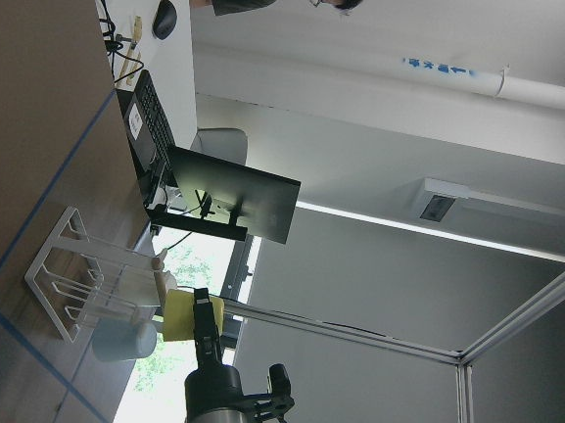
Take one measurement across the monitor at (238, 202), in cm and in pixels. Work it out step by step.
True size: about 31.2 cm
Opposite edges: (177, 185), (291, 217)
Size in pixels = sqrt((291 - 177)^2 + (217 - 185)^2) = 118 px
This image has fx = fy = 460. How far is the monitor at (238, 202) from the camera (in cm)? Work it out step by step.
Distance = focal length * true size / size in pixels = 460 * 31.2 / 118 = 121.6 cm
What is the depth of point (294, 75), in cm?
251.9
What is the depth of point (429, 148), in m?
2.370
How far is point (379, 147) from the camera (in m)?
2.447
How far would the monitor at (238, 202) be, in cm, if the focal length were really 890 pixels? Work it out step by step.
Distance = focal length * true size / size in pixels = 890 * 31.2 / 118 = 235.3 cm
